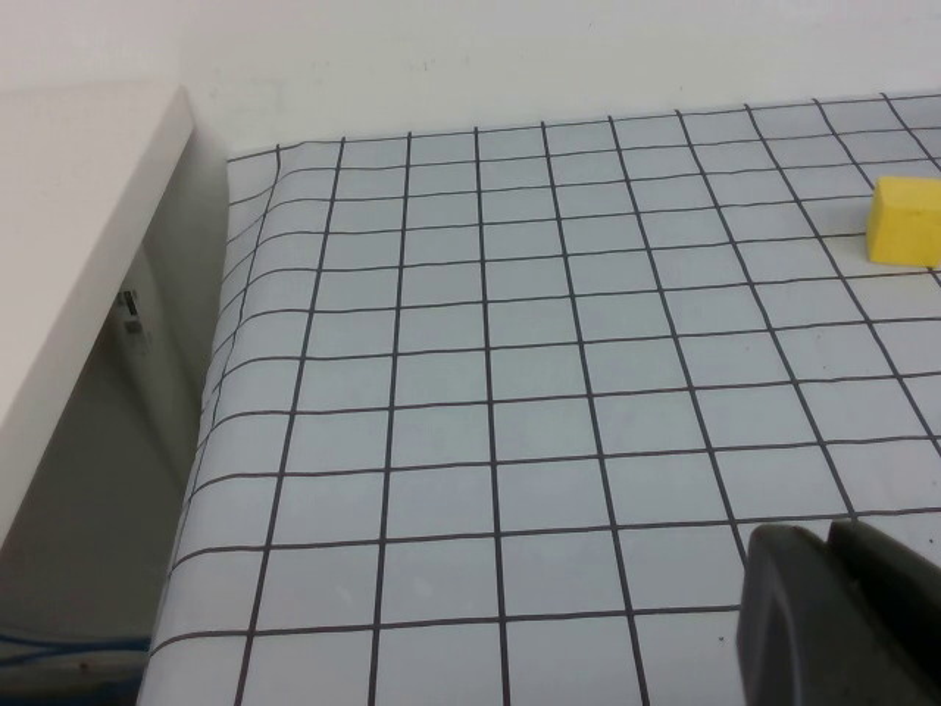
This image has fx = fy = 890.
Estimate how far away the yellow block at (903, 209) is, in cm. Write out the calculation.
True size ≈ 5.3 cm
Endpoints: (903, 177), (903, 265)
Size in the image = 265 − 177 = 88 px
Distance from the camera = focal length × true size / size in the image = 890 × 5.3 / 88 = 53.6 cm
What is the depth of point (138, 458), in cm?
84.0
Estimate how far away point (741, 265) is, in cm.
54.9
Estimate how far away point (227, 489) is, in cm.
42.4
